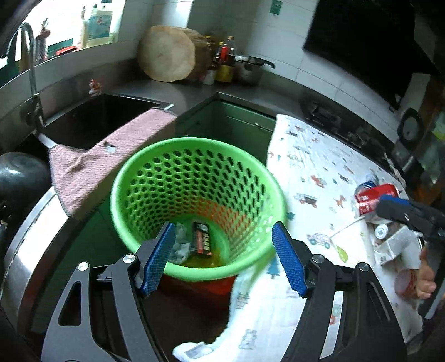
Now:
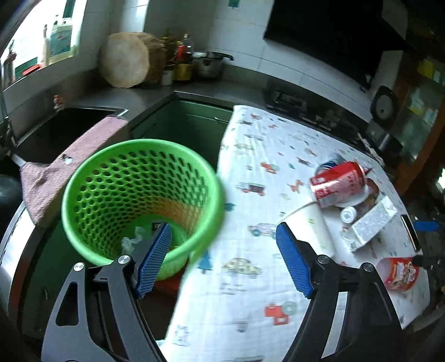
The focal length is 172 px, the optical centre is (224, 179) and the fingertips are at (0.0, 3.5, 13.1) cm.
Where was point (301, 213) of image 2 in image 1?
[354, 227]
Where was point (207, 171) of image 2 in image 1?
[269, 180]
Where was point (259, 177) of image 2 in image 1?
[311, 189]
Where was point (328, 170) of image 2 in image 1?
[369, 189]
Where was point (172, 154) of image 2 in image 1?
[230, 157]
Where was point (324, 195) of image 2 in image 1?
[366, 211]
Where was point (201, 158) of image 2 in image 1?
[262, 165]
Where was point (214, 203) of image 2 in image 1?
[280, 212]
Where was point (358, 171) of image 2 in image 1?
[395, 193]
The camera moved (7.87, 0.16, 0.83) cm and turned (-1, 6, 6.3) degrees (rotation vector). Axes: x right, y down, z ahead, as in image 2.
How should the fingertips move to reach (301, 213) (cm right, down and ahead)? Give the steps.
In image 1: (354, 227)
Lens distortion: too large to triangulate
Depth ≈ 20.7 cm
Right of the camera ≈ 10.1 cm
Down from the camera ≈ 4.4 cm
From the fingertips = (right, down, depth) - fingertips = (10.1, 4.4, 20.7) - (0.0, 3.5, 13.1) = (10.1, 0.9, 7.6) cm
Between the fingers? no
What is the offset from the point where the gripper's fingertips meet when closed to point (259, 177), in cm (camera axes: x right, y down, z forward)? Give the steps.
In image 1: (311, 189)
Lens distortion: too large to triangulate
Depth ≈ 33.6 cm
Right of the camera ≈ 7.0 cm
Down from the camera ≈ -0.5 cm
From the fingertips = (right, down, depth) - fingertips = (7.0, -0.5, 33.6) - (0.0, 3.5, 13.1) = (7.0, -4.0, 20.5) cm
Between the fingers? no
